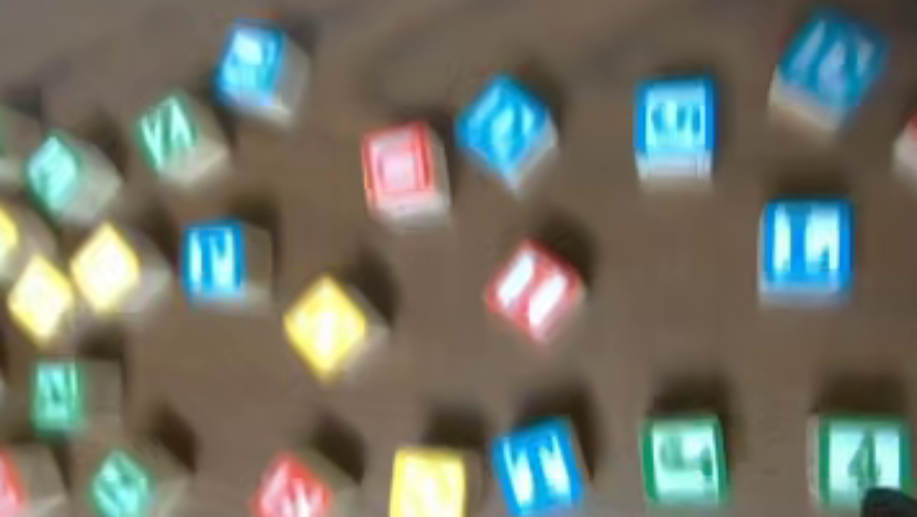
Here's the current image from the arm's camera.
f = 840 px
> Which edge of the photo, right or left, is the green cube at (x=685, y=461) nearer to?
right
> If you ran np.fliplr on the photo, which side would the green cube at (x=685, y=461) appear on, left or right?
left
